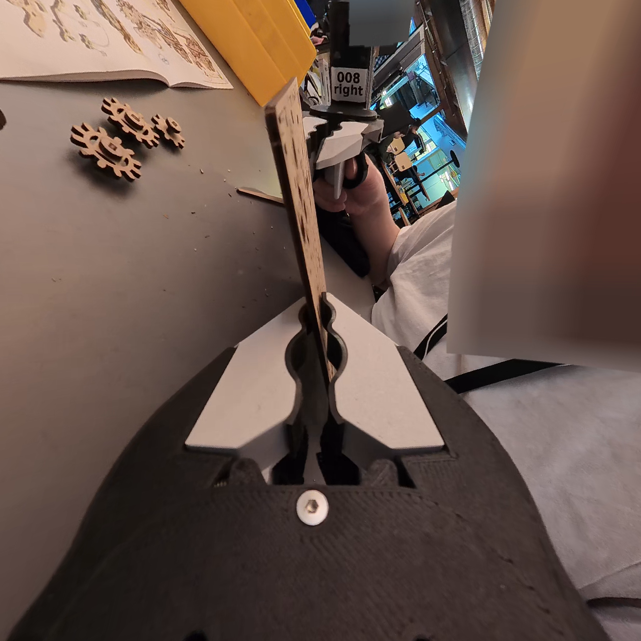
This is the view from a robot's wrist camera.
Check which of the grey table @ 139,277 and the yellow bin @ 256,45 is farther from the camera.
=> I'd go with the yellow bin.
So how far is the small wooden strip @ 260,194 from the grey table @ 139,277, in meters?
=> Best guess: 0.174 m.
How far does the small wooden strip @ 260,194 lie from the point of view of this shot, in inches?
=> The small wooden strip @ 260,194 sits about 10.5 in away.
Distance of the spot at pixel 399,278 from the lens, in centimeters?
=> Somewhere near 37.3 cm.
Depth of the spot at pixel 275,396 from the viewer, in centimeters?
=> 7.7 cm.
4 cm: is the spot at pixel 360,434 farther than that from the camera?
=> Yes
